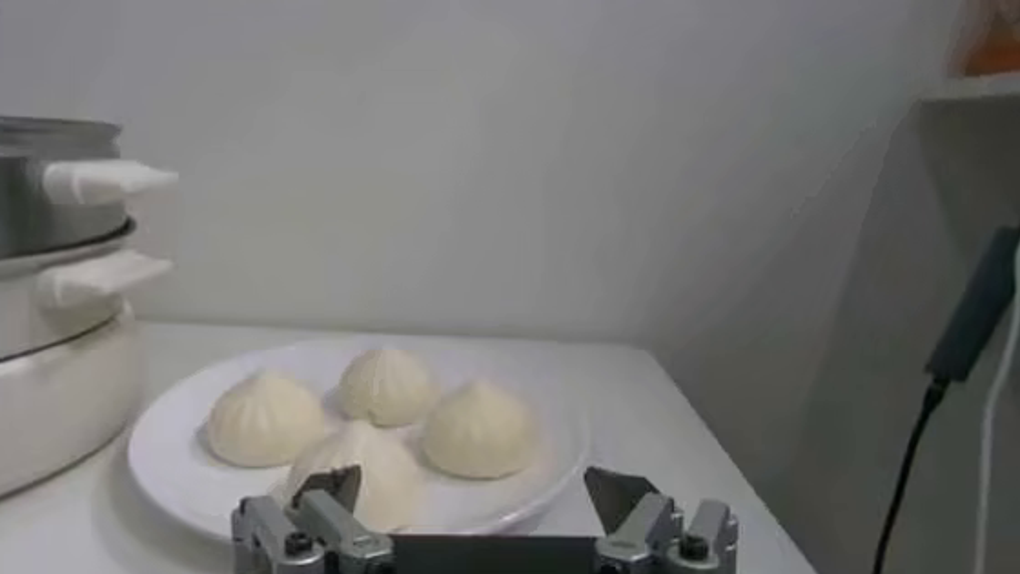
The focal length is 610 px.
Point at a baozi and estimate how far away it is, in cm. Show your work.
Position in the image: (479, 429)
Opposite edges: (423, 429), (538, 429)
Span in the image = 538 − 423 = 115 px
True span ≈ 7.6 cm
Depth = focal length × true span ÷ span in the image = 610 × 7.6 ÷ 115 = 40.3 cm
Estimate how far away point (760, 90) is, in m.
0.592
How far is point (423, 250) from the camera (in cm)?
66.0
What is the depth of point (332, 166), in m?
0.634
